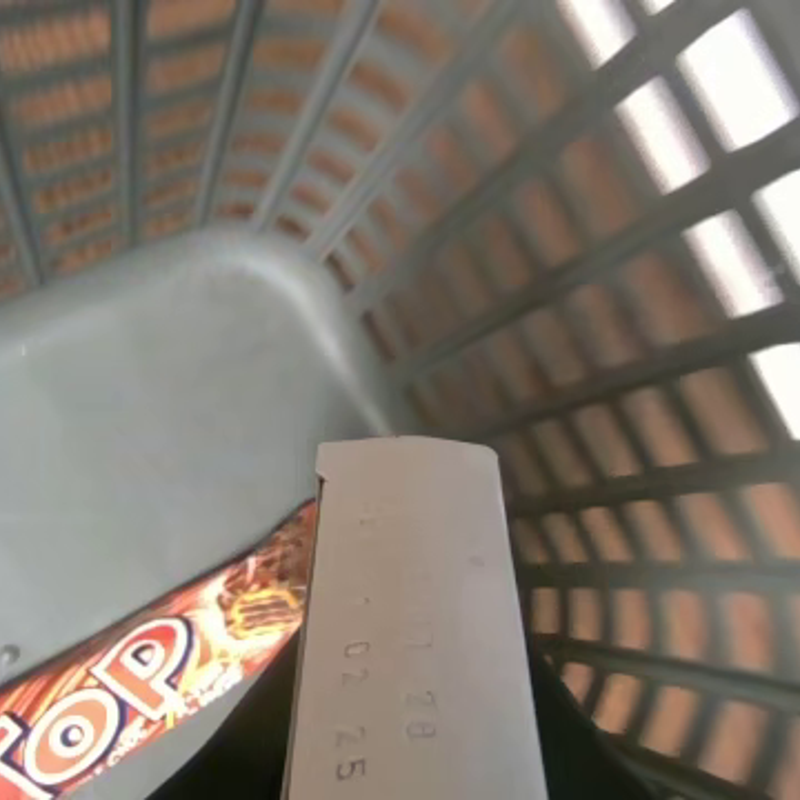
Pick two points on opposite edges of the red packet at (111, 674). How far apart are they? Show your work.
True size: about 4.2 cm
Endpoints: (91, 639), (149, 741)
Size in the image = sqrt((149 - 91)^2 + (741 - 639)^2) = 117 px
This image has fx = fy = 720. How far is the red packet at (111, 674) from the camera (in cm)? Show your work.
Distance = focal length * true size / size in the image = 720 * 4.2 / 117 = 25.8 cm
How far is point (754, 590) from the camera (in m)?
0.212
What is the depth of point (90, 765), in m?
0.244
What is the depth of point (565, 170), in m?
0.198
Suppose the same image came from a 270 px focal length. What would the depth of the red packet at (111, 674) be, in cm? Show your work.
Distance = focal length * true size / size in the image = 270 * 4.2 / 117 = 9.7 cm
